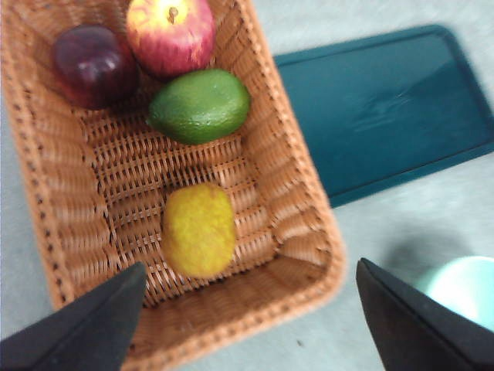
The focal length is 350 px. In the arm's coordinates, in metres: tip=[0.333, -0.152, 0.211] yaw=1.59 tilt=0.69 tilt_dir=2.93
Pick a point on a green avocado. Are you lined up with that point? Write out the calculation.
Green avocado: pixel (201, 106)
Spot straight below the gripper: (217, 285)
Error right in the image: about -0.020 m
Error up in the image: about 0.129 m
Image right, in the arm's axes = (cos(yaw), sin(yaw)) = (cos(1.59), sin(1.59)) = (-0.019, 1.000)
Image up, in the arm's axes = (-sin(yaw), cos(yaw)) = (-1.000, -0.019)
Move = error right * image right + error up * image up = -0.020 * (-0.019, 1.000) + 0.129 * (-1.000, -0.019) = (-0.129, -0.022) m
Goal = tip + move = (0.333, -0.152) + (-0.129, -0.022) = (0.204, -0.174) m
Distance to move = sqrt((-0.129)^2 + (-0.022)^2) = 0.131 m
Lined up (within 0.02 m)? 0.131 >= 0.02, so no
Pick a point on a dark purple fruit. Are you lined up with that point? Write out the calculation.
Dark purple fruit: pixel (92, 65)
Spot straight below the gripper: (217, 285)
Error right in the image: about -0.097 m
Error up in the image: about 0.149 m
Image right, in the arm's axes = (cos(yaw), sin(yaw)) = (cos(1.59), sin(1.59)) = (-0.019, 1.000)
Image up, in the arm's axes = (-sin(yaw), cos(yaw)) = (-1.000, -0.019)
Move = error right * image right + error up * image up = -0.097 * (-0.019, 1.000) + 0.149 * (-1.000, -0.019) = (-0.147, -0.100) m
Goal = tip + move = (0.333, -0.152) + (-0.147, -0.100) = (0.186, -0.252) m
Distance to move = sqrt((-0.147)^2 + (-0.100)^2) = 0.178 m
Lined up (within 0.02 m)? 0.178 >= 0.02, so no
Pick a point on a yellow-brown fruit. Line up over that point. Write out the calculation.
Yellow-brown fruit: pixel (199, 231)
Spot straight below the gripper: (217, 285)
Error right in the image: about -0.017 m
Error up in the image: about 0.035 m
Image right, in the arm's axes = (cos(yaw), sin(yaw)) = (cos(1.59), sin(1.59)) = (-0.019, 1.000)
Image up, in the arm's axes = (-sin(yaw), cos(yaw)) = (-1.000, -0.019)
Move = error right * image right + error up * image up = -0.017 * (-0.019, 1.000) + 0.035 * (-1.000, -0.019) = (-0.035, -0.018) m
Goal = tip + move = (0.333, -0.152) + (-0.035, -0.018) = (0.298, -0.170) m
Distance to move = sqrt((-0.035)^2 + (-0.018)^2) = 0.039 m
Lined up before the move (within 0.02 m)? 0.039 >= 0.02, so no
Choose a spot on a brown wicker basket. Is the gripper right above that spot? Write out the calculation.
Brown wicker basket: pixel (297, 193)
Spot straight below the gripper: (217, 285)
Error right in the image: about 0.058 m
Error up in the image: about 0.069 m
Image right, in the arm's axes = (cos(yaw), sin(yaw)) = (cos(1.59), sin(1.59)) = (-0.019, 1.000)
Image up, in the arm's axes = (-sin(yaw), cos(yaw)) = (-1.000, -0.019)
Move = error right * image right + error up * image up = 0.058 * (-0.019, 1.000) + 0.069 * (-1.000, -0.019) = (-0.070, 0.057) m
Goal = tip + move = (0.333, -0.152) + (-0.070, 0.057) = (0.263, -0.095) m
Distance to move = sqrt((-0.070)^2 + 0.057^2) = 0.090 m
Lined up (within 0.02 m)? 0.090 >= 0.02, so no
